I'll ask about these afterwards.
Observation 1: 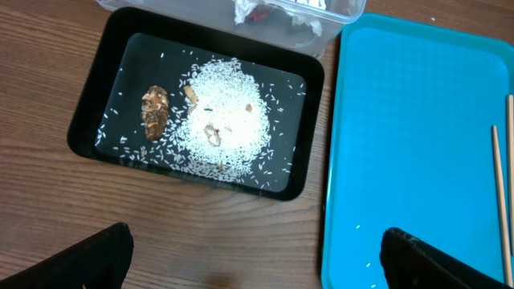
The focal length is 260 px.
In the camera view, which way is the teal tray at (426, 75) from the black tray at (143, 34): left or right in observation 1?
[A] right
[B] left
[A]
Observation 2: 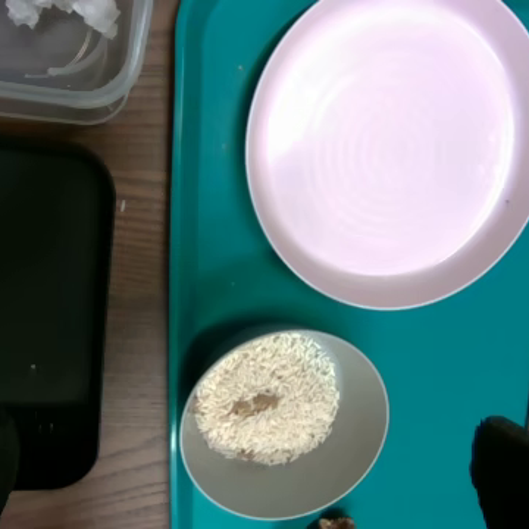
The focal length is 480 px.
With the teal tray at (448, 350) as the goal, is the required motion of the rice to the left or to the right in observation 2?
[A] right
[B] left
[A]
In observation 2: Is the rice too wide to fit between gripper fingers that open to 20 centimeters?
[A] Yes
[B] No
[B]
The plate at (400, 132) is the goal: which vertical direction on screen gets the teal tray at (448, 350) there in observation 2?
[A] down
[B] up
[B]
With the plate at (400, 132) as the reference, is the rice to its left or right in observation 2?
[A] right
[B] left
[B]
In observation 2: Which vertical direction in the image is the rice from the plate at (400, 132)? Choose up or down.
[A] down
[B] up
[A]
